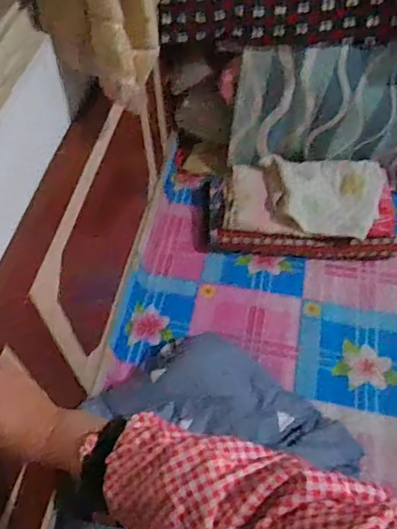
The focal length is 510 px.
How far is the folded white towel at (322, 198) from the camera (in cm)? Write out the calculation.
Opposite edges: (265, 181), (386, 187)
Real span ≈ 30.2 cm
Apparent span = √((386 − 265)² + (187 − 181)²) = 121 px
Depth = focal length × real span / apparent span = 510 × 30.2 / 121 = 127.3 cm
